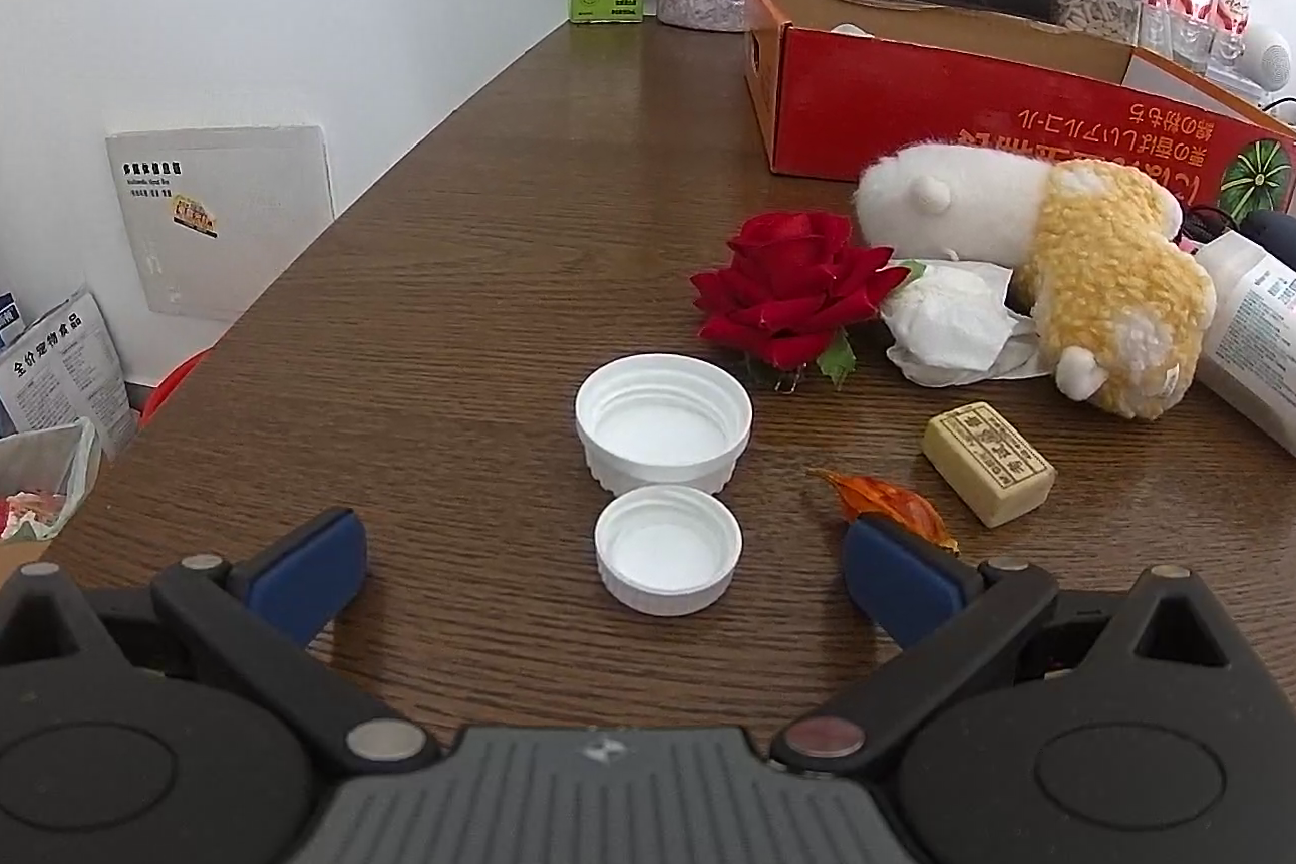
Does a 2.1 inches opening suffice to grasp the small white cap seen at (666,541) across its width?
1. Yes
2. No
1
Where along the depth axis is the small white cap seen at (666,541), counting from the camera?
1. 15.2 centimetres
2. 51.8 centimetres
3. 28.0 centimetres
1
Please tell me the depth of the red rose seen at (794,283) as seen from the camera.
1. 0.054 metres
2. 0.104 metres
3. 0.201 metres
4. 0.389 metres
3
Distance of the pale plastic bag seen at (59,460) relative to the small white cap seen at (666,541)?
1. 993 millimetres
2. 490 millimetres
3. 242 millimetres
1
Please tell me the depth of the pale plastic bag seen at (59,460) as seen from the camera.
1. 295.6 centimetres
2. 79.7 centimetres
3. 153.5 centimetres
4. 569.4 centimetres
2
